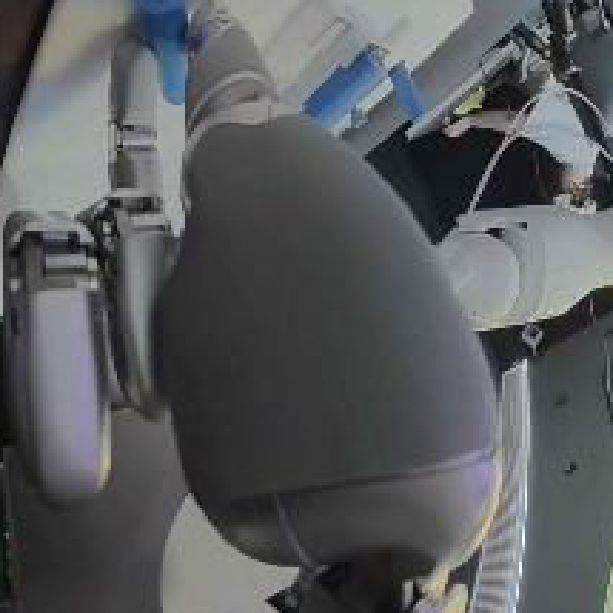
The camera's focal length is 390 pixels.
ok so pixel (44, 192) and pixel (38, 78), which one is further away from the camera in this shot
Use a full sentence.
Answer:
Of pixel (44, 192) and pixel (38, 78), the more remote from the camera is pixel (44, 192).
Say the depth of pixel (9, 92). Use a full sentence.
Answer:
Looking through the camera, pixel (9, 92) is about 85 millimeters away.
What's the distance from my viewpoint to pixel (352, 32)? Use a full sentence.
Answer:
Pixel (352, 32) appears at a camera distance of 165 millimeters.
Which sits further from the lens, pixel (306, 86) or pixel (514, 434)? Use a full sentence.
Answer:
As for pixel (514, 434) and pixel (306, 86), the farther away is pixel (514, 434).
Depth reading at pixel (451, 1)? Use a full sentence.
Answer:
The scene depth at pixel (451, 1) is 266 millimeters.
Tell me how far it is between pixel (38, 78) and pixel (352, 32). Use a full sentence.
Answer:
Measured in 3D, the distance from pixel (38, 78) to pixel (352, 32) is 141 millimeters.
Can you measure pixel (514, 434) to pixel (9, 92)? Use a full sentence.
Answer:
Taking depth into account, pixel (514, 434) and pixel (9, 92) are 3290 millimeters apart.
